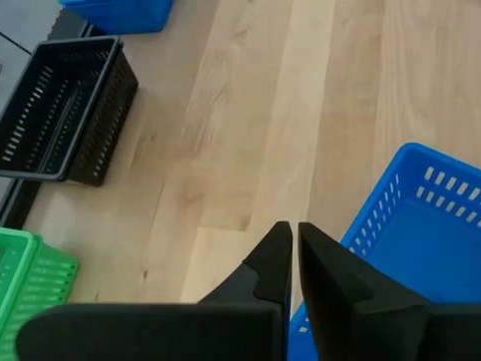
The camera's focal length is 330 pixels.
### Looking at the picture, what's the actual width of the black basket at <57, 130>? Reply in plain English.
To fit around the black basket at <57, 130>, the fingers should spread 11.5 cm.

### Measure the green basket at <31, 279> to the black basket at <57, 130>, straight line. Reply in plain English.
The straight-line distance between the green basket at <31, 279> and the black basket at <57, 130> is 18.2 cm.

